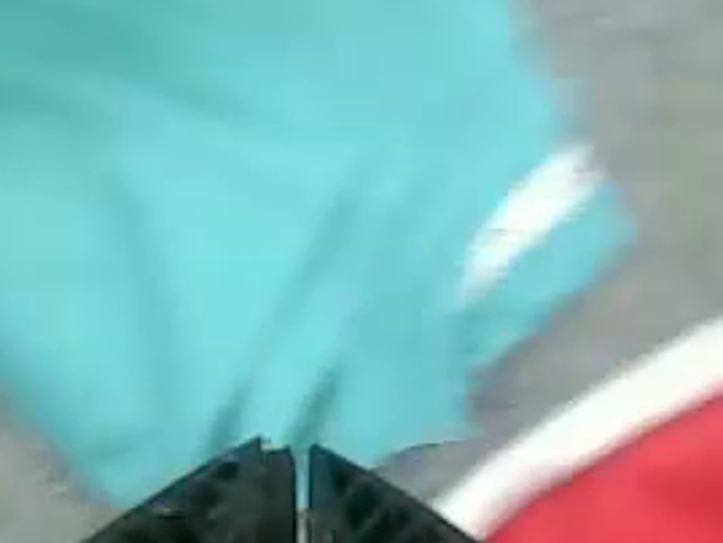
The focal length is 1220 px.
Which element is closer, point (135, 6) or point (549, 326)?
point (135, 6)

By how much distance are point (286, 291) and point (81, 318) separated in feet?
0.140

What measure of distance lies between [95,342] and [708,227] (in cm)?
14.1

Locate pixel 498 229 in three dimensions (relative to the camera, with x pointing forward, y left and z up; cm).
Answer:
(27.1, -3.0, 0.9)

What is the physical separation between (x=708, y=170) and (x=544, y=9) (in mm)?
54

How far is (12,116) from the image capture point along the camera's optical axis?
0.246m

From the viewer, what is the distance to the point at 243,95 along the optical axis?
255 mm

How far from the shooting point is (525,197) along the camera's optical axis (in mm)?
271

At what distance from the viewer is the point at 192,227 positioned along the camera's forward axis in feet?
0.841

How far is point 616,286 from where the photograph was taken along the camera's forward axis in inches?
11.11

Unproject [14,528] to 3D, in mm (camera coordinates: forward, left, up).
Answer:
(264, 75, -56)

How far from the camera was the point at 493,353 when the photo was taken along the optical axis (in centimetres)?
27.5

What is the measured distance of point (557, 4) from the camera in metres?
0.265

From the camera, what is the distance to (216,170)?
0.840 feet

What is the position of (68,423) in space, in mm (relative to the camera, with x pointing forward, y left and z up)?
(255, 61, -32)

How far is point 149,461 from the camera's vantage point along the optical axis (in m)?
0.255

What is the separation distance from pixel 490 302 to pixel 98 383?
8.7 cm

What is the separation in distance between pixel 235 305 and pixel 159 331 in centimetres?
1.7

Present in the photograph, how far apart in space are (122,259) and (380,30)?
0.072m
